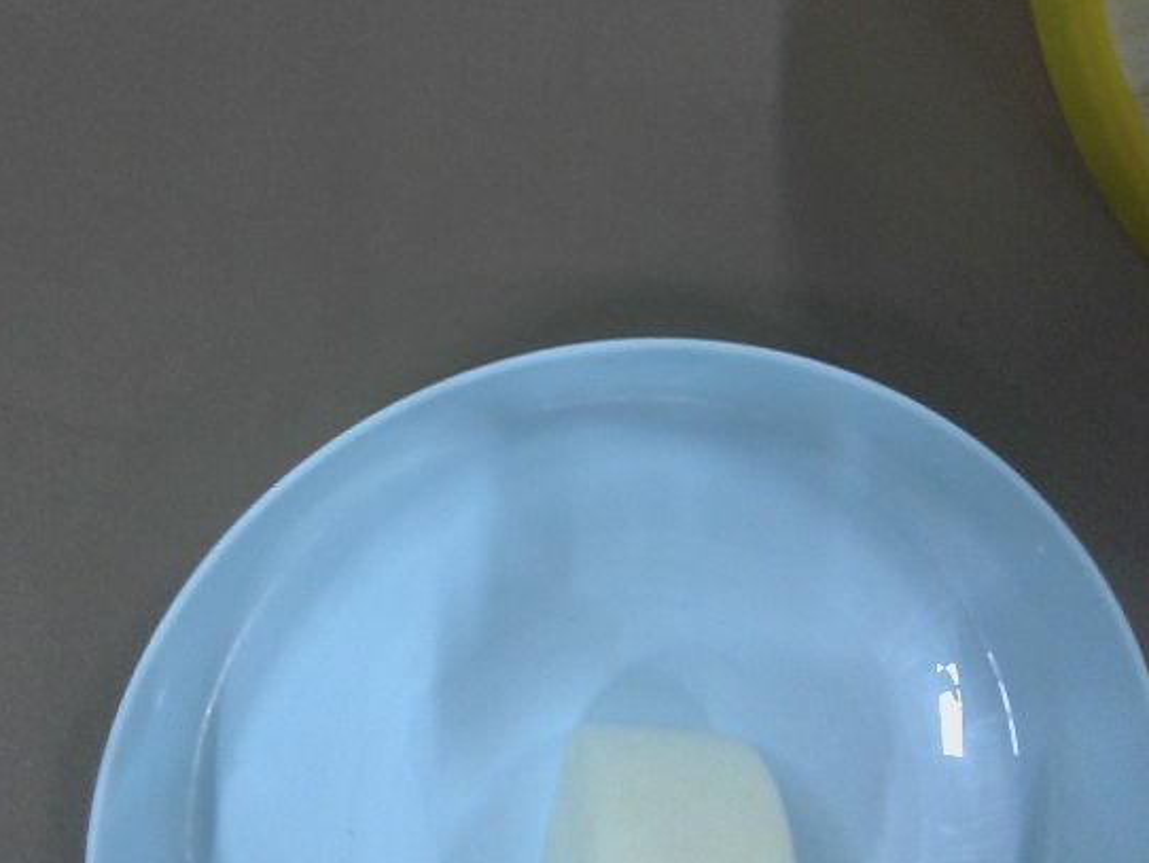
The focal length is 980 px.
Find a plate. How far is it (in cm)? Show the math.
Location: (736, 541)
Edge pixels: (168, 610), (1118, 610)
Size in pixels = 1118 − 168 = 950 px
Real size ≈ 15.7 cm
Depth = focal length × real size ÷ size in pixels = 980 × 15.7 ÷ 950 = 16.2 cm
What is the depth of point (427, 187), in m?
0.177
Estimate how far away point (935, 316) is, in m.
0.182
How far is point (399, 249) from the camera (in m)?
0.178
